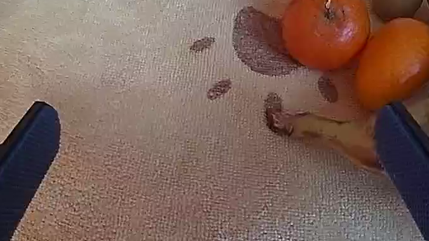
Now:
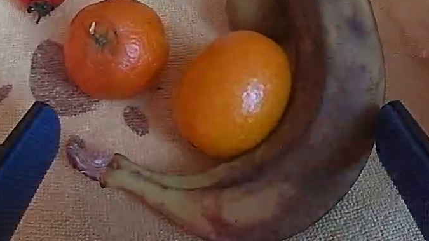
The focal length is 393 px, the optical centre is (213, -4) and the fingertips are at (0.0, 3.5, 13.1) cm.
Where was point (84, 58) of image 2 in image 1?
[312, 28]
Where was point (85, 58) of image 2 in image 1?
[313, 28]
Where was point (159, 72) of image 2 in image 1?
[358, 52]
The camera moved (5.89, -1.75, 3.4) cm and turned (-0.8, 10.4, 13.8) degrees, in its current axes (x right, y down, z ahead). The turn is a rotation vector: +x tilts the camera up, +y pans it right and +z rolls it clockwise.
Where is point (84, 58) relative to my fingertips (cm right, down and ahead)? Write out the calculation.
Match in image 1: (312, 28)
Lens distortion: small
With the camera's turn undone = (312, 28) rotated by (0.8, -10.4, -13.8) degrees = (243, 6)
Parallax in x = 243 - 84 = 159 px
Pixels from centre = 243 - 213 = 30 px
Depth = (focal length * move right - pixels from centre * move ahead) / parallax = (393 * 5.89 - 30 * 3.4) / 159 = (2314.77 - 102) / 159 = 2212.77 / 159 = 13.9 cm
Right of the camera ~ -4.8 cm
Down from the camera ~ 2.3 cm
From the fingertips = (right, down, depth) - fingertips = (-4.8, 2.3, 13.9) - (0.0, 3.5, 13.1) = (-4.8, -1.2, 0.8) cm
Would the fingertips close on that exact spot? maybe
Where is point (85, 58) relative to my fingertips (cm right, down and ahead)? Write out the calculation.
Match in image 1: (313, 28)
Lens distortion: small
With the camera's turn undone = (313, 28) rotated by (0.8, -10.4, -13.8) degrees = (244, 6)
Parallax in x = 244 - 85 = 159 px
Pixels from centre = 244 - 213 = 31 px
Depth = (focal length * move right - pixels from centre * move ahead) / parallax = (393 * 5.89 - 31 * 3.4) / 159 = (2314.77 - 105.4) / 159 = 2209.37 / 159 = 13.9 cm
Right of the camera ~ -4.7 cm
Down from the camera ~ 2.3 cm
From the fingertips = (right, down, depth) - fingertips = (-4.7, 2.3, 13.9) - (0.0, 3.5, 13.1) = (-4.7, -1.2, 0.8) cm
Would the fingertips close on that exact spot? maybe
